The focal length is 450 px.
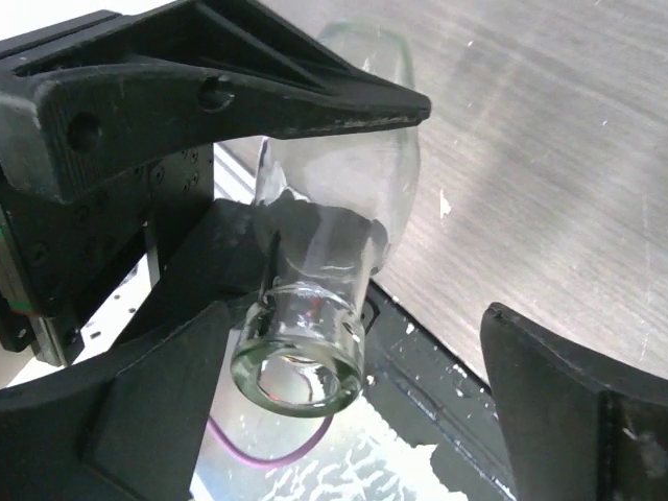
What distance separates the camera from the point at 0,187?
0.09 meters

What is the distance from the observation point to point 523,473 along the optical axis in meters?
0.11

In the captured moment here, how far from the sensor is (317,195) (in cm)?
14.5

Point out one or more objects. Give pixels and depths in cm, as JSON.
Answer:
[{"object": "grey table", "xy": [612, 157], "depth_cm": 28.9}]

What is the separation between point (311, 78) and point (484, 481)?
1.228ft

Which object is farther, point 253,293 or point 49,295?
point 253,293

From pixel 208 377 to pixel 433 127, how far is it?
0.991ft

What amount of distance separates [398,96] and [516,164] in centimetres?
22.2

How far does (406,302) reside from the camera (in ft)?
1.35

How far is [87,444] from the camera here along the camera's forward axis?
76 millimetres

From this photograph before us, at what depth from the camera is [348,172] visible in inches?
5.73

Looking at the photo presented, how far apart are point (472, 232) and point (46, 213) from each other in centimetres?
31.2

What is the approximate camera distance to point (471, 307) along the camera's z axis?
0.37 metres

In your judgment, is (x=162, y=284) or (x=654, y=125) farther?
(x=654, y=125)

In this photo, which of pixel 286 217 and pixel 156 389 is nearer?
pixel 156 389

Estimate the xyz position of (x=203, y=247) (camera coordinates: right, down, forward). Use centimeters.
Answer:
(-4.9, -0.1, 17.4)

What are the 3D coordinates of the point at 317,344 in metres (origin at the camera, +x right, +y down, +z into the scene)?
(-0.004, 0.026, 0.126)

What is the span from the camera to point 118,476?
0.08 metres
